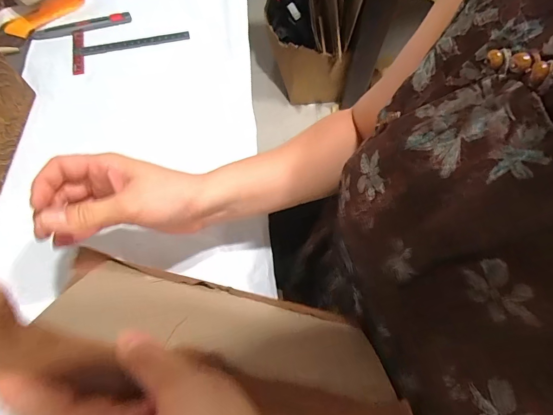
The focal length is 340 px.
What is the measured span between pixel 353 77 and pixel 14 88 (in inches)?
43.18

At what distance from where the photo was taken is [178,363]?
0.164 metres

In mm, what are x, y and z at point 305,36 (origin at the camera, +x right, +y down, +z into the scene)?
(103, -620, 1234)

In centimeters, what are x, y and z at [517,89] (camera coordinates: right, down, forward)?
(11.6, -5.6, 16.3)

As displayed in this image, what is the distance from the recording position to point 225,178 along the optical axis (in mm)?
310

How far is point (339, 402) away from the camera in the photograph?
196mm

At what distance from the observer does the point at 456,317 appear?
186mm

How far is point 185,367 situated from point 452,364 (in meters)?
0.142

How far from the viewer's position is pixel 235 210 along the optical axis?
319mm

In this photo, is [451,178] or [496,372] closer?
[496,372]

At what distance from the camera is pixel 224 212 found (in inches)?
12.32

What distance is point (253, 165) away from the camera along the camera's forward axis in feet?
1.111

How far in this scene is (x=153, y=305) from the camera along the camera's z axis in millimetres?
236

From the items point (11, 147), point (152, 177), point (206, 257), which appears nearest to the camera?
point (152, 177)

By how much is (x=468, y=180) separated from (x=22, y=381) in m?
0.239

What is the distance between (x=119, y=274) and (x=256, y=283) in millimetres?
169

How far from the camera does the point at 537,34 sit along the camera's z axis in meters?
0.164

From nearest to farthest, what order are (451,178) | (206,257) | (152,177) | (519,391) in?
(519,391)
(451,178)
(152,177)
(206,257)

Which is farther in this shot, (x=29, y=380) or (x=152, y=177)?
(x=152, y=177)

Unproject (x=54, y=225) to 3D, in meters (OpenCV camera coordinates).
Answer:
(-0.162, 0.013, 0.249)

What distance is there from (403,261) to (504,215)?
7.2 centimetres

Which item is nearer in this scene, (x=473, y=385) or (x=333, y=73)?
(x=473, y=385)

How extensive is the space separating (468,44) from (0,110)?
0.487 metres
